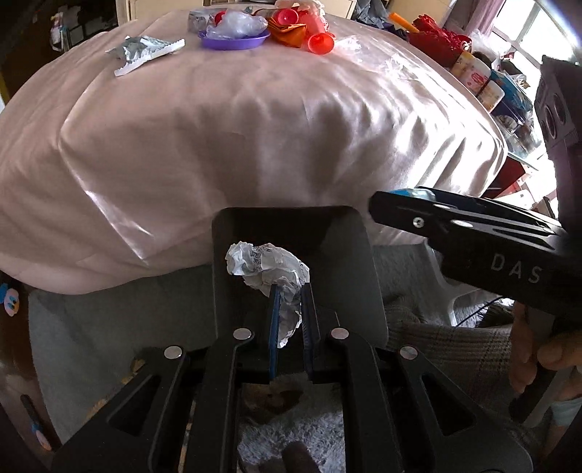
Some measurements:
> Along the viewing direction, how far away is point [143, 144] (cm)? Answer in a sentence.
Its depth is about 12.5 centimeters.
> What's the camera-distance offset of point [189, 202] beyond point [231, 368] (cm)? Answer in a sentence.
Depth difference is 15.1 centimeters.
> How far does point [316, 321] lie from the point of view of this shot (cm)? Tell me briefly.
Estimated at 8.5 centimeters.
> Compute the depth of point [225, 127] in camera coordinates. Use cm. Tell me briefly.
Looks like 13.9 centimeters.
